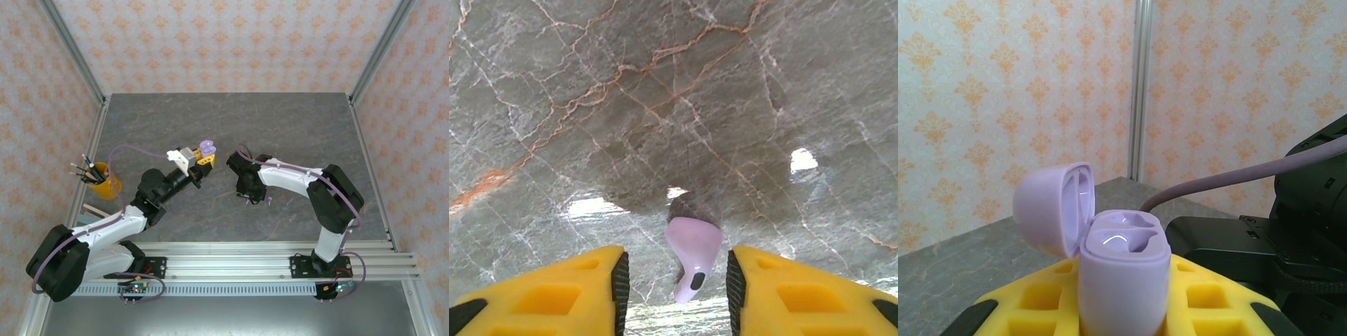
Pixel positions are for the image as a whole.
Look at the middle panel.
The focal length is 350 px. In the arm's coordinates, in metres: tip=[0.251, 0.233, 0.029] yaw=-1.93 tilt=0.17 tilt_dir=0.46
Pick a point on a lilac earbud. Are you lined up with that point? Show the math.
Lilac earbud: at (693, 243)
Spot straight below the gripper: (681, 243)
Gap right in the image ~ 0.003 m
Gap up in the image ~ 0.000 m
Image right, in the arm's axes = (cos(yaw), sin(yaw)) = (cos(-1.93), sin(-1.93)) = (-0.352, -0.936)
Image up, in the arm's axes = (-sin(yaw), cos(yaw)) = (0.936, -0.352)
Move = gap right * image right + gap up * image up = 0.003 * (-0.352, -0.936) + 0.000 * (0.936, -0.352) = (-0.001, -0.003) m
Target = tip + move = (0.251, 0.233) + (-0.001, -0.003) = (0.250, 0.230) m
Length of the move = sqrt((-0.001)**2 + (-0.003)**2) = 0.003 m
Lined up (within 0.02 m)? 0.003 < 0.02, so yes
